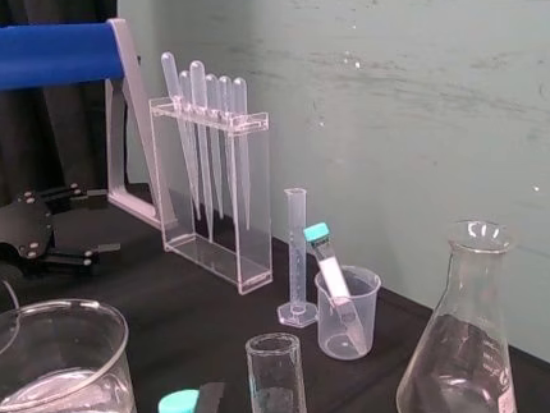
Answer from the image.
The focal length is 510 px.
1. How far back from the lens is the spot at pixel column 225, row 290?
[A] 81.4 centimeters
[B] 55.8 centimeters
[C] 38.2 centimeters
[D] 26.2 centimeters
[B] 55.8 centimeters
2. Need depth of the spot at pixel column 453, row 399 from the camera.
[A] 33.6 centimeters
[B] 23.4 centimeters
[A] 33.6 centimeters
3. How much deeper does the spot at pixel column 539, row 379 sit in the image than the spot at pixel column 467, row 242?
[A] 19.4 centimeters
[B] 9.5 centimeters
[B] 9.5 centimeters
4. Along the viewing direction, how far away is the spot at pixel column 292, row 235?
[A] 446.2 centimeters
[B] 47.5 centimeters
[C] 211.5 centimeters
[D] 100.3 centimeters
[B] 47.5 centimeters
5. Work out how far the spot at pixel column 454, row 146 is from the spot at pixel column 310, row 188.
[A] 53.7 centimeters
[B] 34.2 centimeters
[B] 34.2 centimeters
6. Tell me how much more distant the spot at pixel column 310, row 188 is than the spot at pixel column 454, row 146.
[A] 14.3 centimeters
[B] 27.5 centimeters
[B] 27.5 centimeters
